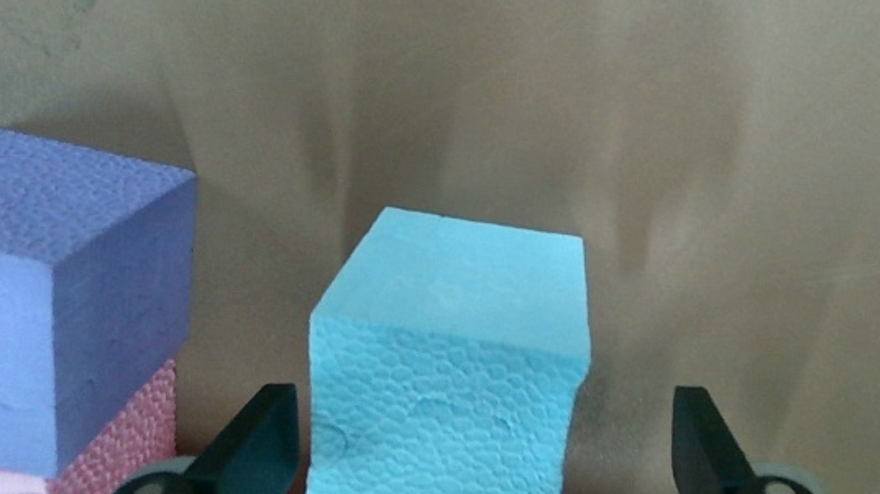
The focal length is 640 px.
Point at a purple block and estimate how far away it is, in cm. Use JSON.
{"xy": [96, 225], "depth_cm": 14.9}
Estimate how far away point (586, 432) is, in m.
0.21
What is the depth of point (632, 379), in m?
0.20
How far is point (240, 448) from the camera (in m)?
0.12
